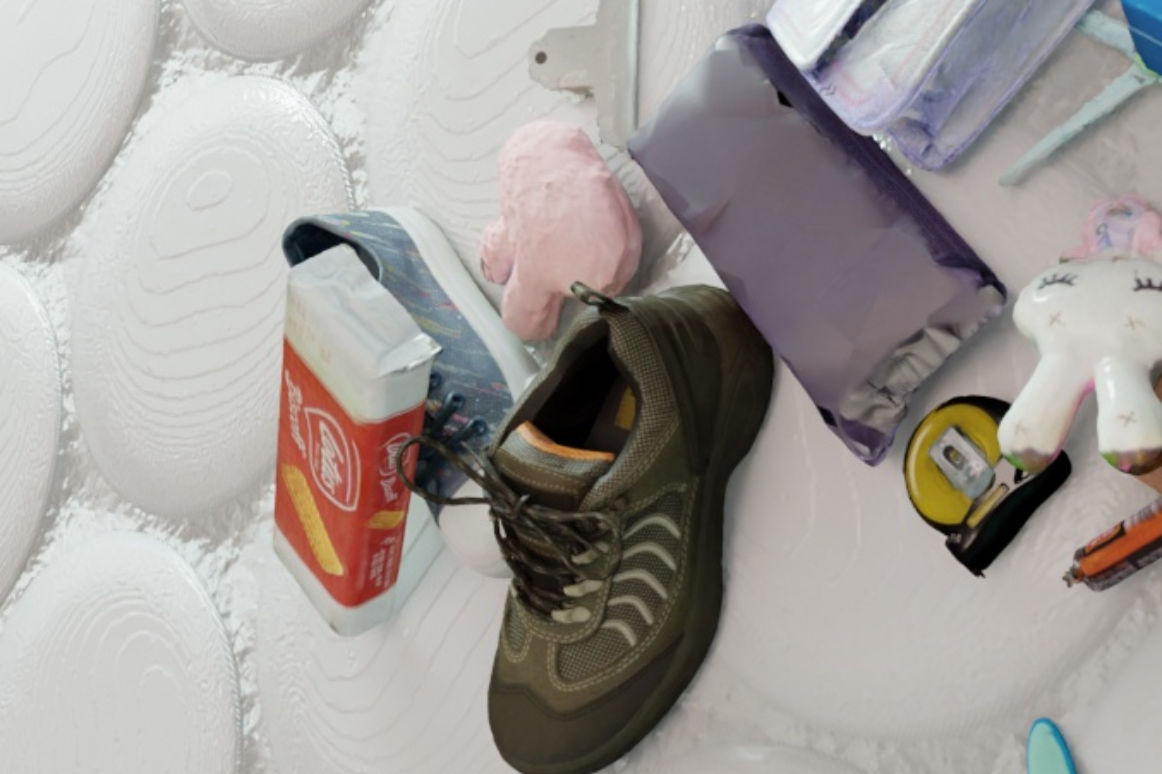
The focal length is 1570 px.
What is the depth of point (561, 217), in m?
0.766
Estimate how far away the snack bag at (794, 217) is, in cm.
70.1
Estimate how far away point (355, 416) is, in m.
0.740
